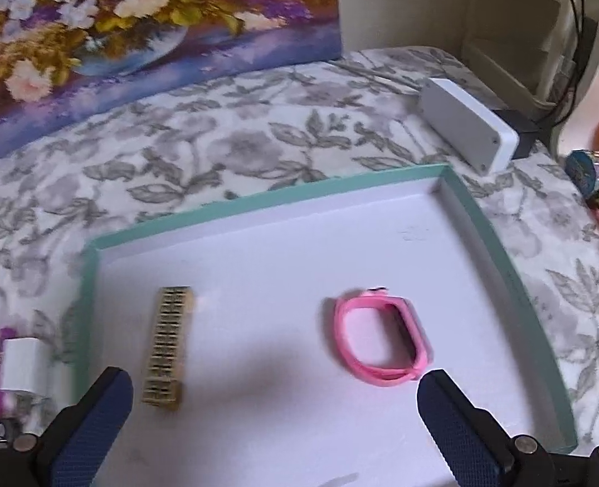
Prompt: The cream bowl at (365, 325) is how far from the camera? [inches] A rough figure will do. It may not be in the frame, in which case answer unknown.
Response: unknown

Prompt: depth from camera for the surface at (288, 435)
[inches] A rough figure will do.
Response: 7 inches

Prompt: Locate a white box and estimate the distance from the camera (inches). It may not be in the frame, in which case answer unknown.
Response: (470, 129), 11 inches

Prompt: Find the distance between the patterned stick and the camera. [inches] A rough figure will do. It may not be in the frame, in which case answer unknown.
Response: 8 inches

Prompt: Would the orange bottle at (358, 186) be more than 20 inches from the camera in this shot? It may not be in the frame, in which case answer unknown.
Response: unknown

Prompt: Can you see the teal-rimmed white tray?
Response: yes

